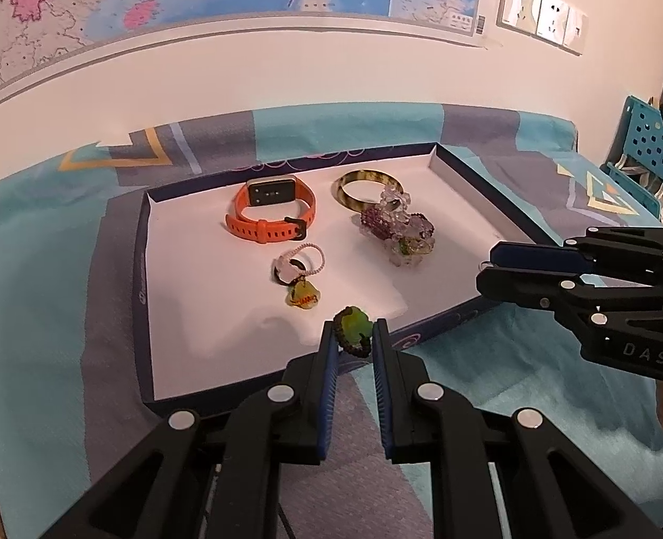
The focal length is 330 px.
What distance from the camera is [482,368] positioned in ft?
0.595

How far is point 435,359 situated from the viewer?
18.6cm

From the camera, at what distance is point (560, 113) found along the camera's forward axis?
478mm

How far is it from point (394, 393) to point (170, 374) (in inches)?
5.52

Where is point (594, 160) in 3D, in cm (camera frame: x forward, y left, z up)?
(62.6, -70.7, 28.5)

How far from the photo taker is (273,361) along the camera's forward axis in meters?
0.180

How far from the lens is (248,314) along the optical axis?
200 millimetres

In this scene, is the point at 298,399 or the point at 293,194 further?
the point at 293,194

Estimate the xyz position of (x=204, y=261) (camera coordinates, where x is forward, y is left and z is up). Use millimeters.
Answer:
(227, 93, 5)

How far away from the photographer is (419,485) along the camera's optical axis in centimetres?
13.4

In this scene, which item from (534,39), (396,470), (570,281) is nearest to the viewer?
(570,281)

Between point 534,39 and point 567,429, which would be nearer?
point 567,429

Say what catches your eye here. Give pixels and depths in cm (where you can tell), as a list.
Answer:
- orange watch (270, 218)
- dark cord (352, 327)
- blue perforated basket (640, 133)
- yellow charm (304, 295): 20.3 cm
- white-lined tray (137, 277): 18.0 cm
- amber bangle (367, 189)

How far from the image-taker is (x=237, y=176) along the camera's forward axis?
0.266 m

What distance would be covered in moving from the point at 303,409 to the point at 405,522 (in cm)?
10.6

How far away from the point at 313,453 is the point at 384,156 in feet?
0.971

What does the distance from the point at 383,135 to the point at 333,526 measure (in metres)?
0.400

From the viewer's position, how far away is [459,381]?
6.93 inches
